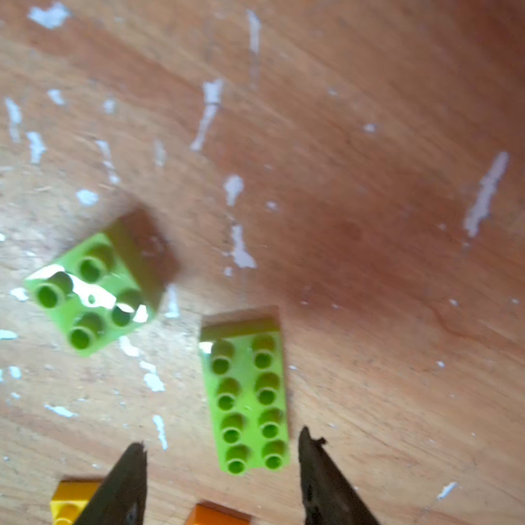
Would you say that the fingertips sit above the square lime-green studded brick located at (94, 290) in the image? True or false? False.
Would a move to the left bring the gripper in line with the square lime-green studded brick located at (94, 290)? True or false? True
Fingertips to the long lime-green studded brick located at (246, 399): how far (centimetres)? Looks like 3.7 cm.
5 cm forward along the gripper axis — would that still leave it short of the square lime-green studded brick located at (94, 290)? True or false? False
